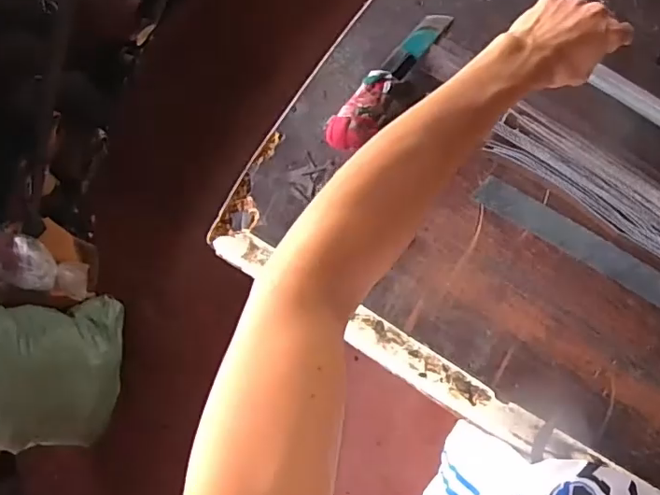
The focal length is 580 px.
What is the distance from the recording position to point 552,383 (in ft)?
1.67

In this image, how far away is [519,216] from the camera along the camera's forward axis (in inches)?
20.95

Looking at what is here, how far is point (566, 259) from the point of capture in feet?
1.69

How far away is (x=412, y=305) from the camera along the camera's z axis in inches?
21.80

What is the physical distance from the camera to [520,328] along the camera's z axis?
20.67 inches

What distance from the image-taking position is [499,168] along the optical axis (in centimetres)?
54.2

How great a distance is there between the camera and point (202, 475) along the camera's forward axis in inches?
8.70

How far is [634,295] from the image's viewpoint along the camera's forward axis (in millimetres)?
497

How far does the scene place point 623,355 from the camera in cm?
49.4
